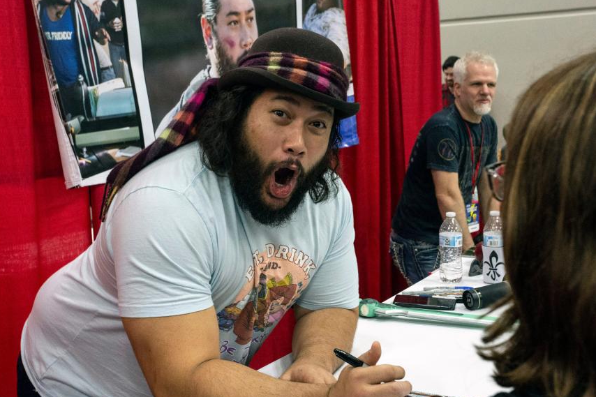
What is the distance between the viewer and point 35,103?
1.95 metres

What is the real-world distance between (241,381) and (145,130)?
4.21 feet

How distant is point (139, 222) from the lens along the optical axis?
1137mm

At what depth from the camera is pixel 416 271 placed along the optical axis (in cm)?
309

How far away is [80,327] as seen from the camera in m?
1.32

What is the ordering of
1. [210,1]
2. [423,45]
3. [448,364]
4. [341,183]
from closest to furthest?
[448,364]
[341,183]
[210,1]
[423,45]

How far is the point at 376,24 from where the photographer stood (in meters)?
3.42

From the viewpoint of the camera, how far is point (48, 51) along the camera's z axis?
1.86 metres

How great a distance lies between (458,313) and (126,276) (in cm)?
91

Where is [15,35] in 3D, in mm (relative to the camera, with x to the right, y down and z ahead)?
(-824, -474, 1818)

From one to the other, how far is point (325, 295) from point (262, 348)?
137 cm

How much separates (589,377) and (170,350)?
72 centimetres

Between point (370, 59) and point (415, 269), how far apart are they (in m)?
1.19

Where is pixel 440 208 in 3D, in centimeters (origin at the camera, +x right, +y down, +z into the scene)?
(68, 5, 295)

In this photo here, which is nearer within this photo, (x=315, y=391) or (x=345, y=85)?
(x=315, y=391)

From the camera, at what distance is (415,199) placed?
3097 millimetres

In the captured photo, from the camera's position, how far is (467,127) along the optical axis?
3.11 metres

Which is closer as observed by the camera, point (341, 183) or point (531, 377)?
point (531, 377)

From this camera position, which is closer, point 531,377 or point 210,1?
point 531,377

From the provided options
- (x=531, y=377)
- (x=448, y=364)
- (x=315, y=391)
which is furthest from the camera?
(x=448, y=364)

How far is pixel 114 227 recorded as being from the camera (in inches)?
46.8

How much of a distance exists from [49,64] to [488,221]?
1.50m

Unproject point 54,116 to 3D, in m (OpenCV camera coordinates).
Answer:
(-0.76, -0.25, 1.93)
